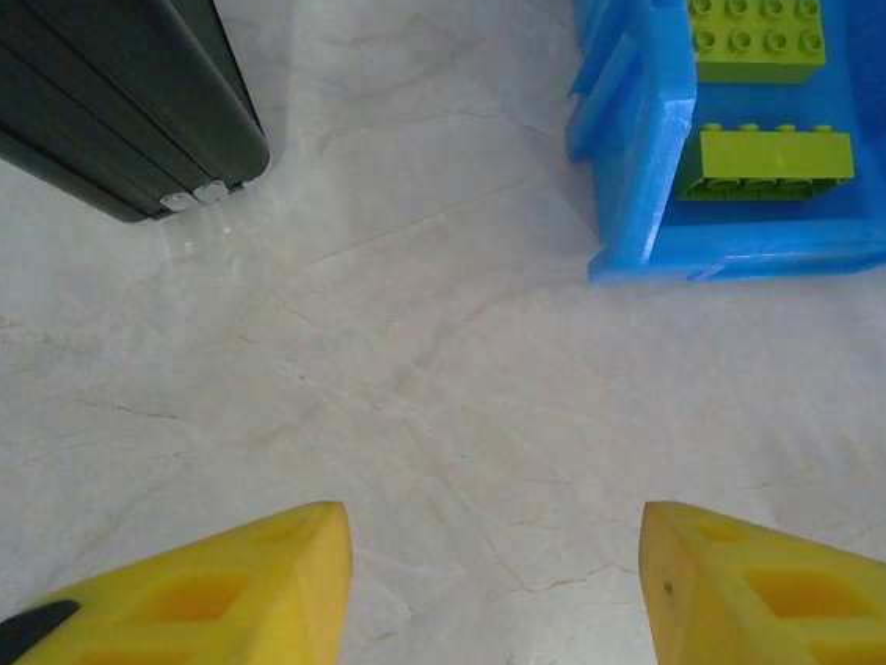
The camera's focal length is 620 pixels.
Question: Laying a cloth over one half of the frame, right or left, which half leaves the green lego at (751, 38) covered?
[A] right
[B] left
Answer: A

Question: Sideways bump of the green lego at (751, 38) with the gripper: trailing edge is right or left, camera view?
[A] right
[B] left
Answer: B

